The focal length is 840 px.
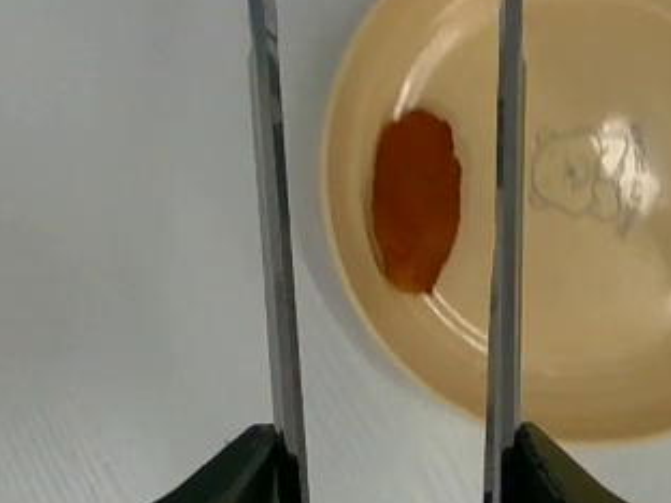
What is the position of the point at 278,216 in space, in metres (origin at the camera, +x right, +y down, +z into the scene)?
(-0.022, -0.013, 0.330)

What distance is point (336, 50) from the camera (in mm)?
328

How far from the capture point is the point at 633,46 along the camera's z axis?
31.8 centimetres

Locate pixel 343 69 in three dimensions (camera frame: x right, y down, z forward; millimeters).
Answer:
(3, -63, 301)

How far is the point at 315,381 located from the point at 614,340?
0.389 ft

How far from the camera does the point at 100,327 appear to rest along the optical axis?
1.096ft

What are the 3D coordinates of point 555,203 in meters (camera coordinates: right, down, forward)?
(0.085, -0.018, 0.322)

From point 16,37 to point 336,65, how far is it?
12.2 centimetres

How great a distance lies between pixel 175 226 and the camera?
13.08 inches

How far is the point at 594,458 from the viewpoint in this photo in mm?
326

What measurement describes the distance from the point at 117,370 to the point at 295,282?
3.10 inches

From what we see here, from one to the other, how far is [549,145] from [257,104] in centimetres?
11.3

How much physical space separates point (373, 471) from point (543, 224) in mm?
118

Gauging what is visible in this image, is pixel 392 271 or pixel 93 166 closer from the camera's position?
pixel 392 271

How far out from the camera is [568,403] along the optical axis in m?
0.315

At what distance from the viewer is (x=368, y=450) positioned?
33.0cm

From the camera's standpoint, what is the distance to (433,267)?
0.312 meters

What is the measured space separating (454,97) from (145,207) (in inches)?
4.95

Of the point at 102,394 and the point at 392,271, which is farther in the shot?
the point at 102,394

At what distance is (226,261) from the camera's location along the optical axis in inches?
13.05
